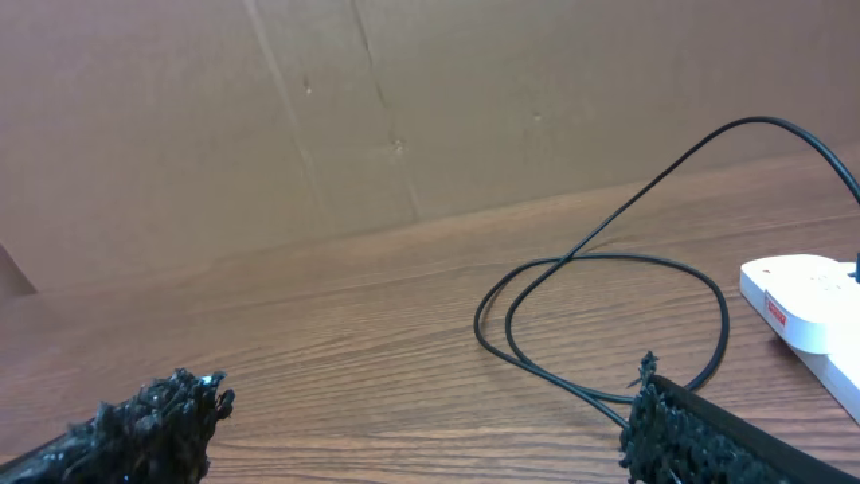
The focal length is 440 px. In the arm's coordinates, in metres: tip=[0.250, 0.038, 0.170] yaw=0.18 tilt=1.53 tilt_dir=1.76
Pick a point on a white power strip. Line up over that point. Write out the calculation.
White power strip: at (798, 288)
Going straight down, the gripper lands: below the picture
Offset right in the picture ≈ 0.216 m
Offset up in the picture ≈ 0.176 m
Picture right, in the arm's axes = (cos(yaw), sin(yaw)) = (cos(0.18), sin(0.18)) = (0.984, 0.179)
Picture up, in the arm's axes = (-sin(yaw), cos(yaw)) = (-0.179, 0.984)
Move = offset right × picture right + offset up × picture up = 0.216 × (0.984, 0.179) + 0.176 × (-0.179, 0.984) = (0.181, 0.212) m
Goal = tip + move = (0.250, 0.038) + (0.181, 0.212) = (0.431, 0.250) m
Distance to move = √(0.181² + 0.212²) = 0.279 m
Lined up before the move (within 0.02 m)? 0.279 ≥ 0.02, so no
